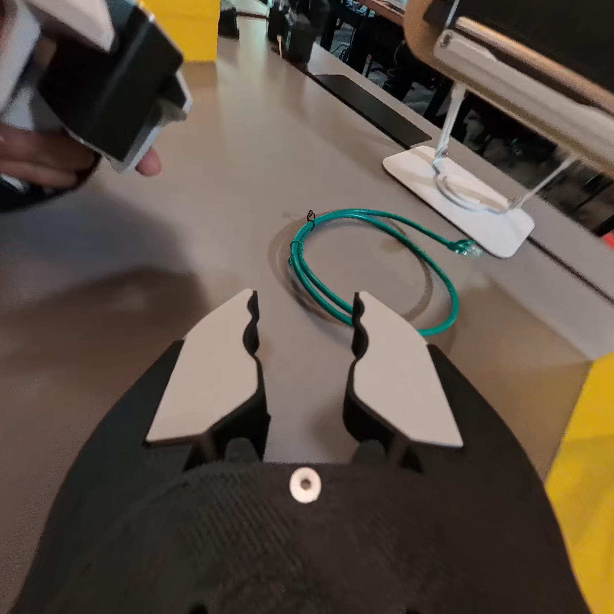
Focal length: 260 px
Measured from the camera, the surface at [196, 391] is 7 cm away.
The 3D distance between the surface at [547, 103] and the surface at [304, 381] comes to 32 cm.
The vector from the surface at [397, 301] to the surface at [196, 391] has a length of 22 cm.
